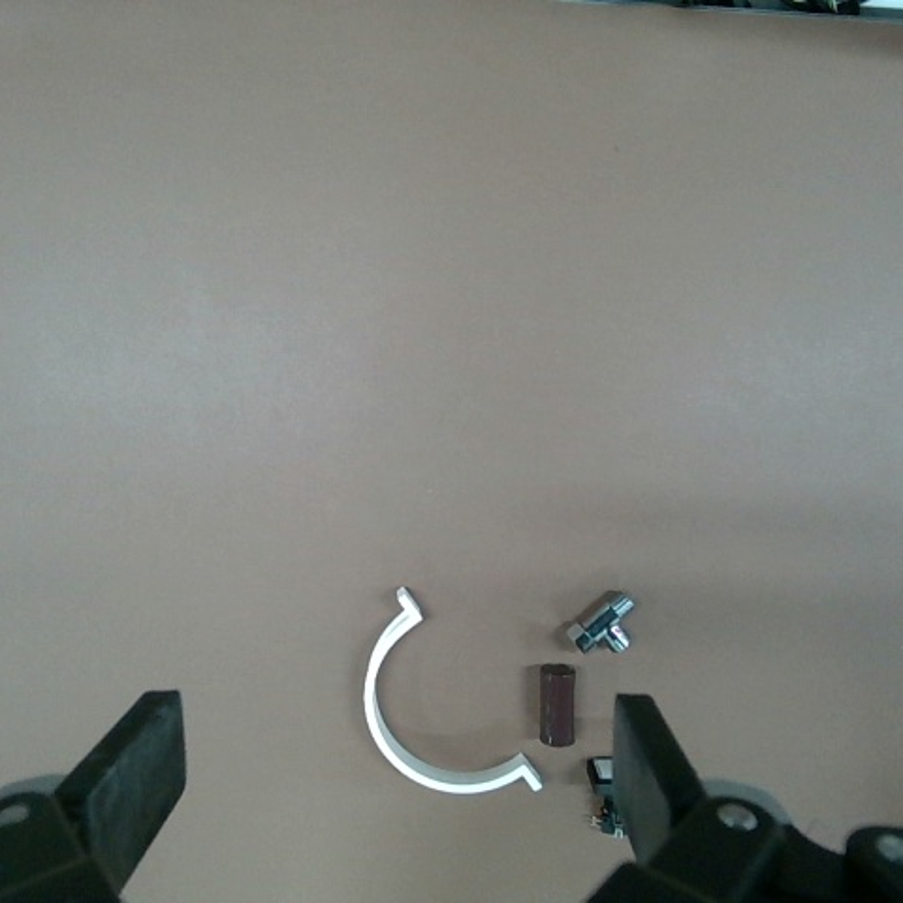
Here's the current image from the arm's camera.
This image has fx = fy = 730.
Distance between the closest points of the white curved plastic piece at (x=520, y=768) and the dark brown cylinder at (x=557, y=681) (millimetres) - 19 millimeters
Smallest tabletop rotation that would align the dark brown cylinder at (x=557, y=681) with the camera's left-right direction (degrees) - 90°
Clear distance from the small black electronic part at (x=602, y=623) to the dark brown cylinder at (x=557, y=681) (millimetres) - 16 millimeters
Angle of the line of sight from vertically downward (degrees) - 3°
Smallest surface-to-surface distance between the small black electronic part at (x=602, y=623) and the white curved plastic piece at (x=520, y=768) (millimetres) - 93 millimeters
